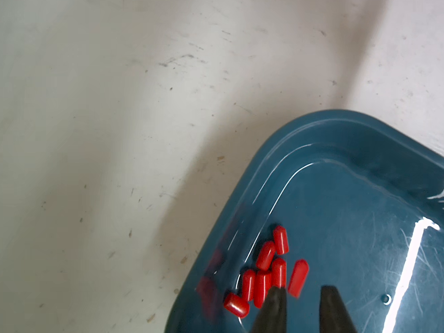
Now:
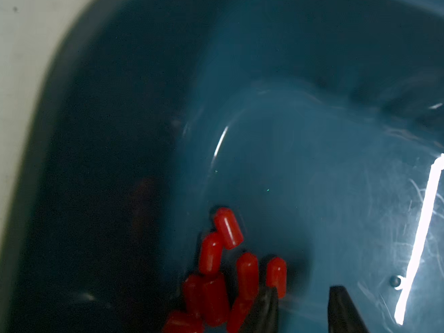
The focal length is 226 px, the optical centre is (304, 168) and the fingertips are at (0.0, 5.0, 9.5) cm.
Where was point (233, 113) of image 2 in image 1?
[299, 167]
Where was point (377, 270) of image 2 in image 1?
[374, 288]
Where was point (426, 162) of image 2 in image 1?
[412, 219]
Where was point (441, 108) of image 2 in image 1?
[423, 189]
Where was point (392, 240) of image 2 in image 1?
[385, 268]
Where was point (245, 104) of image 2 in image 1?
[306, 163]
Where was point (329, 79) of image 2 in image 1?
[360, 161]
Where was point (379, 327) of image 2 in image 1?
[371, 332]
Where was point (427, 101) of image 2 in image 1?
[414, 183]
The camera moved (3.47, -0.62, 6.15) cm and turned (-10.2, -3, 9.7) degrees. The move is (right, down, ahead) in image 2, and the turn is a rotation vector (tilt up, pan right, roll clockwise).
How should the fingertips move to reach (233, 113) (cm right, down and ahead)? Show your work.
Match in image 1: (299, 167)
Lens distortion: small
Corrected for the turn = (299, 167) rotated by (10.2, 3, -9.7) degrees = (307, 126)
Shift in x = 307 - 233 = 74 px
Pixels from centre = 307 - 304 = 3 px
Depth = (focal length * move right - pixels from centre * move ahead) / shift = (226 * 3.47 - 3 * 6.15) / 74 = (784.22 - 18.45) / 74 = 765.77 / 74 = 10.3 cm
Right of the camera: about -3.2 cm
Down from the camera: about -2.3 cm
Offset = (right, down, depth) - fingertips = (-3.2, -2.3, 10.3) - (0.0, 5.0, 9.5) = (-3.2, -7.3, 0.8) cm
Between the fingers? no
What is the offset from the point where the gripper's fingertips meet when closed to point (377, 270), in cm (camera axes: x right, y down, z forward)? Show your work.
Match in image 1: (374, 288)
Lens distortion: small, but non-square pixels can throw off triangulation
Depth: about 11.6 cm
Right of the camera: about 3.8 cm
Down from the camera: about 4.9 cm
Offset = (right, down, depth) - fingertips = (3.8, 4.9, 11.6) - (0.0, 5.0, 9.5) = (3.8, -0.1, 2.1) cm
Between the fingers? no
